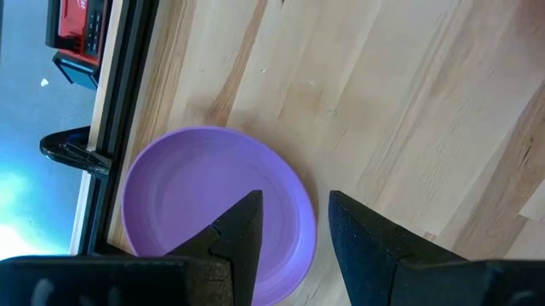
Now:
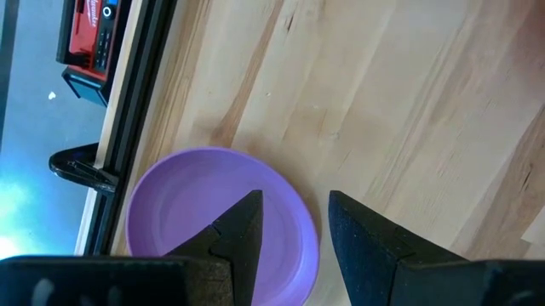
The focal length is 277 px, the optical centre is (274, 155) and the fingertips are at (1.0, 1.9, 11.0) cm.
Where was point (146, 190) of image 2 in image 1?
[140, 172]
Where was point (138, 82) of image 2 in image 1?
[126, 67]
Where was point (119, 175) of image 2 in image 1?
[113, 157]
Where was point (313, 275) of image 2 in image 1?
[310, 256]
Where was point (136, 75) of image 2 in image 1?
[124, 59]
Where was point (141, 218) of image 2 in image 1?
[137, 201]
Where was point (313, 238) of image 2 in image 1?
[311, 218]
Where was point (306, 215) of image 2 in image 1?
[303, 195]
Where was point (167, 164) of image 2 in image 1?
[161, 145]
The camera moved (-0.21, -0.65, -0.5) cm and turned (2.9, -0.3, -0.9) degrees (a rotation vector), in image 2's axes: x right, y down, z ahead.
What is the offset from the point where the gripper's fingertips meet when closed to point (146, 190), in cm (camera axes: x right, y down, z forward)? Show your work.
Match in image 1: (140, 172)
Lens distortion: small
Corrected for the turn = (140, 172) rotated by (-2.9, 0.3, 0.9) degrees = (141, 184)
Parallax in y = 184 - 190 = -6 px, too small to triangulate
Depth by eye: about 27.6 cm
Right of the camera: about -12.9 cm
Down from the camera: about 3.6 cm
Offset = (right, down, depth) - fingertips = (-12.9, 3.6, 27.6) - (1.0, 1.9, 11.0) = (-13.9, 1.7, 16.6) cm
If I closed now, would that point be between the fingertips? no
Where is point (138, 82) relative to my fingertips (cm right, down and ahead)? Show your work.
Match in image 1: (126, 67)
Lens distortion: small
Corrected for the turn = (126, 67) rotated by (-2.9, 0.3, 0.9) degrees = (131, 80)
Parallax in x = 131 - 138 = -7 px, too small to triangulate
Depth by eye: about 26.1 cm
Right of the camera = (x - centre x) * depth / focal length = (138 - 274) * 26.1 / 277 = -12.8 cm
Down from the camera = (y - centre y) * depth / focal length = (82 - 155) * 26.1 / 277 = -6.9 cm
Offset = (right, down, depth) - fingertips = (-12.8, -6.9, 26.1) - (1.0, 1.9, 11.0) = (-13.8, -8.8, 15.1) cm
If I closed now, would that point be between the fingertips? no
